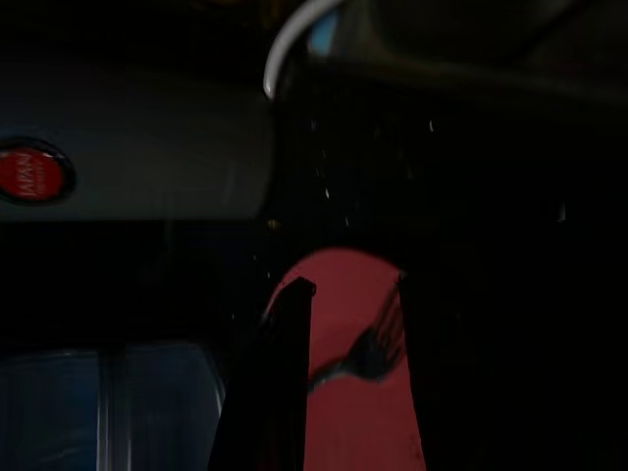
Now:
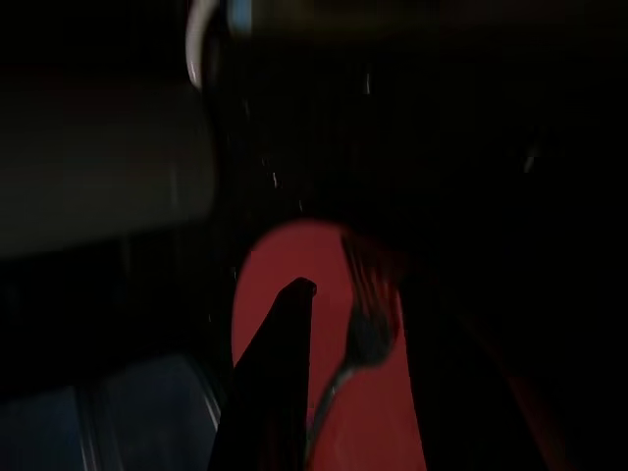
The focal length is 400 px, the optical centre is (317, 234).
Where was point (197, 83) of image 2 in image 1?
[270, 96]
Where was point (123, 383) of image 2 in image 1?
[141, 357]
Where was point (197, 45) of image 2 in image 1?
[276, 63]
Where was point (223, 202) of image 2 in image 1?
[271, 207]
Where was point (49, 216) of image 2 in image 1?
[119, 189]
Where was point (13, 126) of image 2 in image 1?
[111, 106]
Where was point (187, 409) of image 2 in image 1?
[196, 394]
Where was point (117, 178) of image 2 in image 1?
[184, 167]
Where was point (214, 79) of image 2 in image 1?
[285, 96]
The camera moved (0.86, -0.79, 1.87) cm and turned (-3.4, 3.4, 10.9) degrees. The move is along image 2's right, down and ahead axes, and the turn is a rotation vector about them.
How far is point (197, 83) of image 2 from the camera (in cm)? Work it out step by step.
Same point in image 1: (270, 96)
Lens distortion: small
Without the rotation = (270, 96) rotated by (3.4, -3.4, -10.9) degrees = (216, 81)
Disparity in x = 216 − 197 = 19 px
Pixels from centre = 216 − 317 = -101 px
Depth = (focal length × move right − pixels from centre × move ahead) ÷ disparity = (400 × 0.86 − (-101) × 1.87) ÷ 19 = (344 − (-188.87)) ÷ 19 = 532.87 ÷ 19 = 28.0 cm
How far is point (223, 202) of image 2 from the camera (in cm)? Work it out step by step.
Same point in image 1: (271, 207)
Lens distortion: small
Without the rotation = (271, 207) rotated by (3.4, -3.4, -10.9) degrees = (240, 194)
Disparity in x = 240 − 223 = 17 px
Pixels from centre = 240 − 317 = -77 px
Depth = (focal length × move right − pixels from centre × move ahead) ÷ disparity = (400 × 0.86 − (-77) × 1.87) ÷ 17 = (344 − (-143.99)) ÷ 17 = 487.99 ÷ 17 = 28.7 cm
